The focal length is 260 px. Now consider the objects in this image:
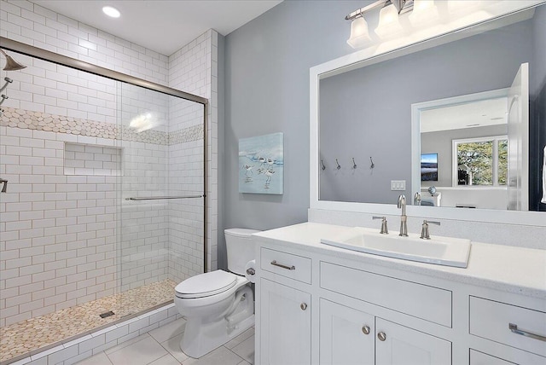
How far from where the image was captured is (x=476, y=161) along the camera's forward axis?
1.31 m

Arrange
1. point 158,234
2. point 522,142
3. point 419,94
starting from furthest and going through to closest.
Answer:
point 158,234
point 419,94
point 522,142

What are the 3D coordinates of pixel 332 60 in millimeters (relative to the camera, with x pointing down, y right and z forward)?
(-846, 413, 1833)

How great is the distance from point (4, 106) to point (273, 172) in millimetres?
2061

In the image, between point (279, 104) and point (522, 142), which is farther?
point (279, 104)

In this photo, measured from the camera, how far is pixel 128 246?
212cm

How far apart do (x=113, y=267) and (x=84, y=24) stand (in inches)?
91.7

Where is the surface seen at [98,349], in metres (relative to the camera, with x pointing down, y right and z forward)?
(1.15, -1.20, 1.82)

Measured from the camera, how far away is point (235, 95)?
100 inches

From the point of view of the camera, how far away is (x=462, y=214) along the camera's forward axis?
136 cm

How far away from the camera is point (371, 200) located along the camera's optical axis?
5.45ft

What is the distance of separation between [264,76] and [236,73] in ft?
1.31

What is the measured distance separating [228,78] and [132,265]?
6.23 ft

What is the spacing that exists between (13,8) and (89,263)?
221 cm

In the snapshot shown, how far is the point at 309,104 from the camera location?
6.44 feet

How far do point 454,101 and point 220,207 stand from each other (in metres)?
2.04

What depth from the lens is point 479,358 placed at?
0.84m

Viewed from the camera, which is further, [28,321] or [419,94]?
[28,321]

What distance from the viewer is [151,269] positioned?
226cm

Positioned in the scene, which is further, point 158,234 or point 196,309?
point 158,234

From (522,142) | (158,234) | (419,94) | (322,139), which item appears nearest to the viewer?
(522,142)

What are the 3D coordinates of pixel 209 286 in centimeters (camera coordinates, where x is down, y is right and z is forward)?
(73, -44, 184)

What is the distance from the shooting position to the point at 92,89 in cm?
254
